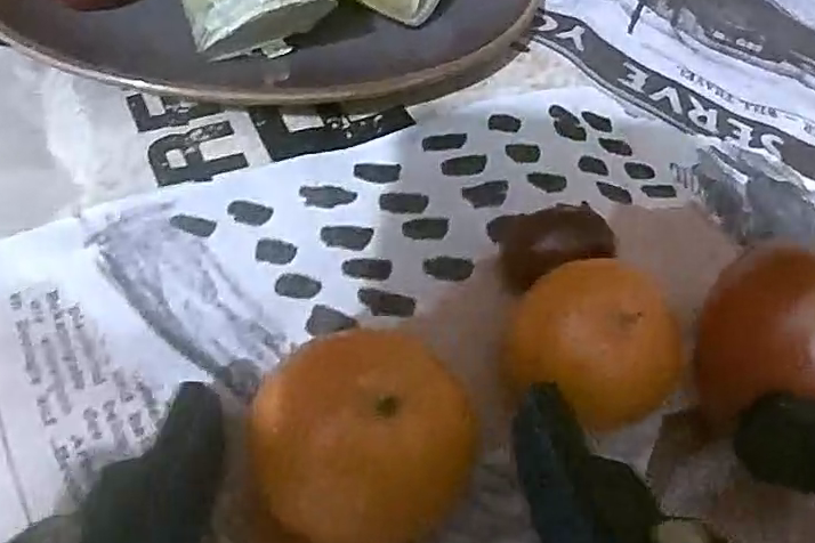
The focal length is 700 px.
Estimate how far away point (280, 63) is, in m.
0.182
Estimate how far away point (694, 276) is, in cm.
16.6
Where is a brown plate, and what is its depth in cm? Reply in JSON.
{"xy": [428, 33], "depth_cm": 20.2}
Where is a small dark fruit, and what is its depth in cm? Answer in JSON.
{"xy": [556, 243], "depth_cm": 14.7}
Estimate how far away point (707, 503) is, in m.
0.127
